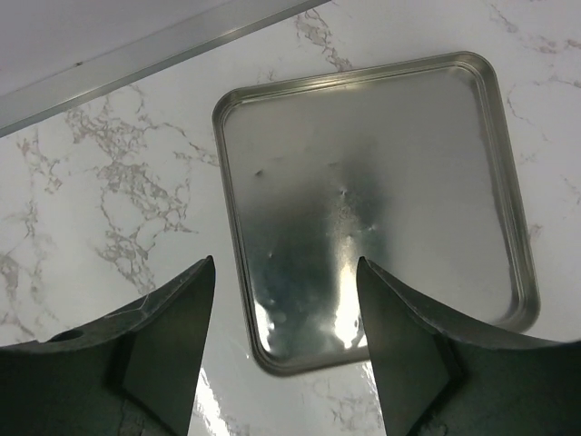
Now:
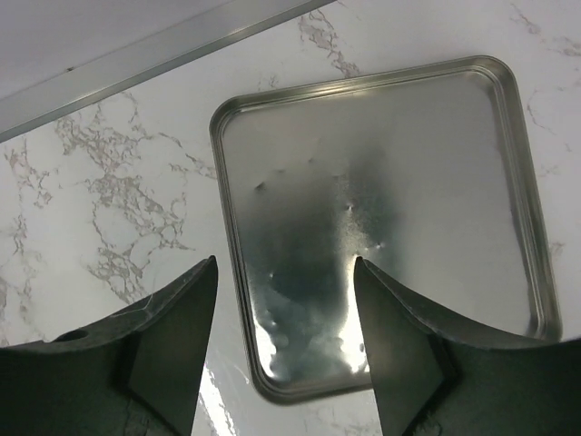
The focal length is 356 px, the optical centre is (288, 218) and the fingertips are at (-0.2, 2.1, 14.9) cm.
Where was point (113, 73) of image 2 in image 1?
[120, 67]
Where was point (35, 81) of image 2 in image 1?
[47, 74]
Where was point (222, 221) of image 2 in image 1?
[224, 205]
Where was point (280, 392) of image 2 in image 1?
[278, 366]
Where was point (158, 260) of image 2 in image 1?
[163, 242]
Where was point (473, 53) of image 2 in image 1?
[456, 49]
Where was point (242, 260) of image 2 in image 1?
[242, 242]
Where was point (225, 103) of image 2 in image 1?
[227, 94]
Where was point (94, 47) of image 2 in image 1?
[103, 43]
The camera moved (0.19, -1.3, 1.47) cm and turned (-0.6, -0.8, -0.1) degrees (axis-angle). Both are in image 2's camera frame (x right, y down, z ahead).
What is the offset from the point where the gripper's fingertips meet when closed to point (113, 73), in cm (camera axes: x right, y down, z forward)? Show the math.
In image 1: (120, 67)
Lens distortion: small
Without the rotation = (120, 67) rotated by (0.6, 0.8, 0.1) degrees = (126, 63)
Disparity in x = 126 - 113 = 13 px
Pixels from centre = 126 - 288 = -162 px
Depth = (focal length * move right - pixels from centre * move ahead) / disparity = (356 * 0.19 - (-162) * 1.47) / 13 = (67.64 - (-238.14)) / 13 = 305.78 / 13 = 23.5 cm
Right of the camera ~ -11.8 cm
Down from the camera ~ -9.7 cm
From the fingertips = (right, down, depth) - fingertips = (-11.8, -9.7, 23.5) - (-0.2, 2.1, 14.9) = (-11.6, -11.8, 8.6) cm
Between the fingers? no
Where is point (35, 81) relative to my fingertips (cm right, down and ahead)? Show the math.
In image 1: (47, 74)
Lens distortion: small
Without the rotation = (47, 74) rotated by (0.6, 0.8, 0.1) degrees = (53, 71)
Disparity in x = 53 - 35 = 18 px
Pixels from centre = 53 - 288 = -235 px
Depth = (focal length * move right - pixels from centre * move ahead) / disparity = (356 * 0.19 - (-235) * 1.47) / 18 = (67.64 - (-345.45)) / 18 = 413.09 / 18 = 22.9 cm
Right of the camera ~ -16.5 cm
Down from the camera ~ -9.0 cm
From the fingertips = (right, down, depth) - fingertips = (-16.5, -9.0, 22.9) - (-0.2, 2.1, 14.9) = (-16.3, -11.1, 8.0) cm
Between the fingers? no
